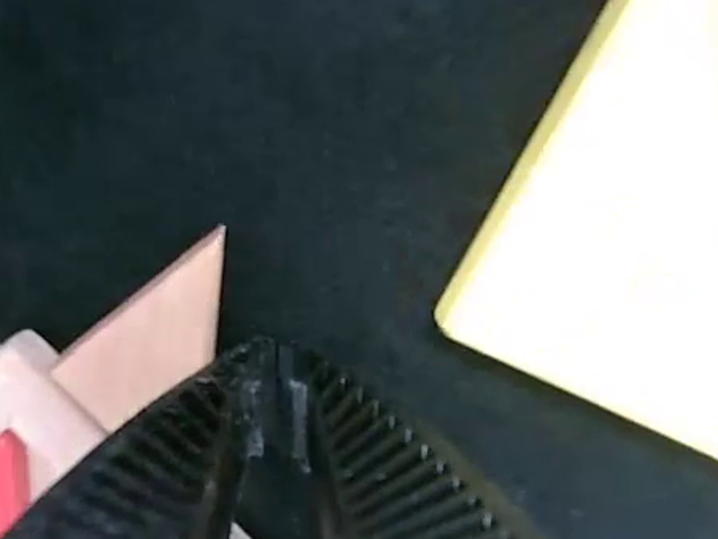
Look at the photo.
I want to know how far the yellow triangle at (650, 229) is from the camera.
13.4 cm.
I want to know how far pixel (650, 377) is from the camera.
14.3 cm.
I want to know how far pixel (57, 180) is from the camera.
12.1 cm.
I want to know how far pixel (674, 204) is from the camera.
13.3 cm.
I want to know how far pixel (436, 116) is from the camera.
12.5 cm.
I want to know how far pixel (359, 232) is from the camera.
13.0 cm.
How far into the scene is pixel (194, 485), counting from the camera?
9.5 cm.
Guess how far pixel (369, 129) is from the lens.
12.4 cm.
